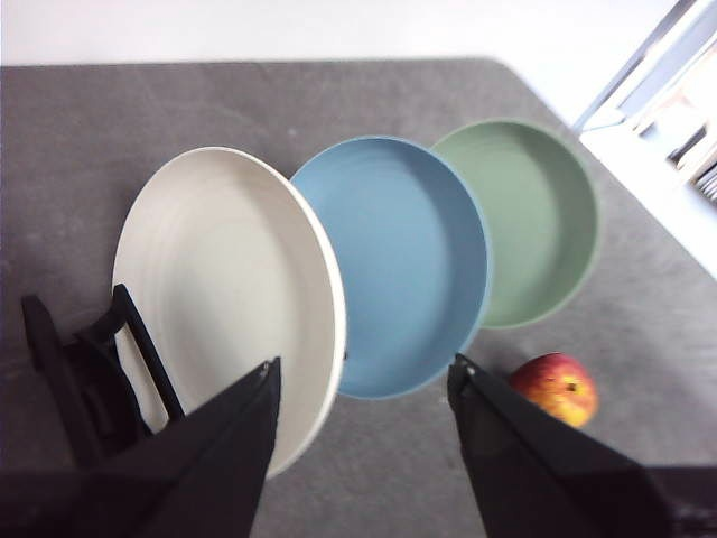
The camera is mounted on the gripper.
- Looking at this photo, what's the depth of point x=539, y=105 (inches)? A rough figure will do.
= 36
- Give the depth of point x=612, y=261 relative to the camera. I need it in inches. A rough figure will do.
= 28
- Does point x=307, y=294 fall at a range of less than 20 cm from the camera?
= no
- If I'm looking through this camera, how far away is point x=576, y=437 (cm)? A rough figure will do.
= 8
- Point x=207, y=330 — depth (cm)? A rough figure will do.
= 33
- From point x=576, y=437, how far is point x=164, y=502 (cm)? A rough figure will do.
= 6
